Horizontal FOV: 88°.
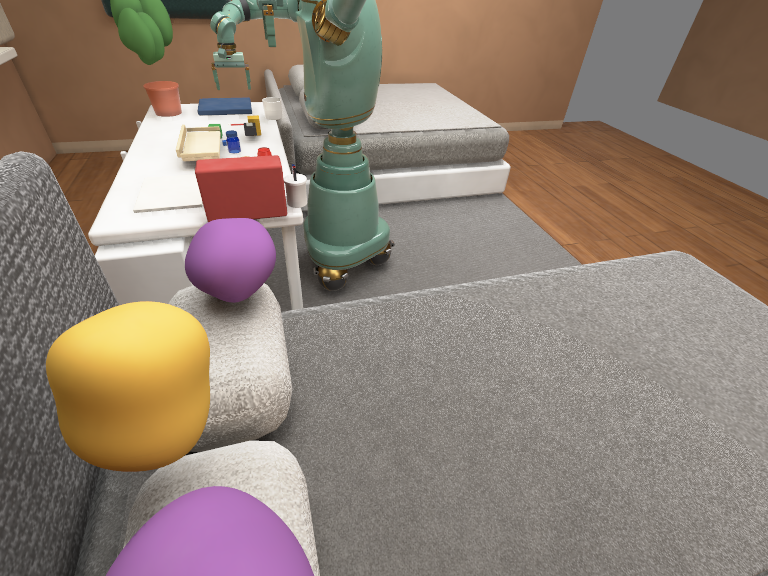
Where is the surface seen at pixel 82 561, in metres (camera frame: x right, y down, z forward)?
(-0.515, 0.467, 0.677)

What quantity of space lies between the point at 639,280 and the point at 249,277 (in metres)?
1.257

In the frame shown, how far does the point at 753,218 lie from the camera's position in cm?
302.6

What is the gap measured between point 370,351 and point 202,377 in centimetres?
57.8

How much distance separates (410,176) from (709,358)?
2025 millimetres

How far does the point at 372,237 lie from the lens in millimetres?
2003

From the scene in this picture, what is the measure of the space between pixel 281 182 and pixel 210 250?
0.522 m

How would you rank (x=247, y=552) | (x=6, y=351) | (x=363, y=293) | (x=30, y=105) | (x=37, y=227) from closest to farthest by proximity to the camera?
(x=247, y=552), (x=6, y=351), (x=37, y=227), (x=363, y=293), (x=30, y=105)

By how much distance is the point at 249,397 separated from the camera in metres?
0.713

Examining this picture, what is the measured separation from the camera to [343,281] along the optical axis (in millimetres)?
2005

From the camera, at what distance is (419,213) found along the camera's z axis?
9.063 ft

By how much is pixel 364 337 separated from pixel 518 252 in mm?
1678

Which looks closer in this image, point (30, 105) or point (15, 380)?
point (15, 380)

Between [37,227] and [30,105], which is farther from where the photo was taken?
[30,105]

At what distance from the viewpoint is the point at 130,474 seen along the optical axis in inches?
30.21

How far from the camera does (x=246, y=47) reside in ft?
10.402

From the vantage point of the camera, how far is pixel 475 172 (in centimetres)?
284.9

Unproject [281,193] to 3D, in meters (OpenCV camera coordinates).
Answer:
(-0.314, -0.289, 1.215)

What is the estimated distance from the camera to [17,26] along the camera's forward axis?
272.1cm

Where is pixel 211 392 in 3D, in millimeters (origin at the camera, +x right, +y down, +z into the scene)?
(-304, 184, 698)

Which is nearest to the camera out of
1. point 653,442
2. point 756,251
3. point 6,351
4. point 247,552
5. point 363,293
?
point 247,552

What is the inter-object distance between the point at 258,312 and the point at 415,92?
3.083 meters

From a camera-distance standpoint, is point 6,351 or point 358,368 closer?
point 6,351
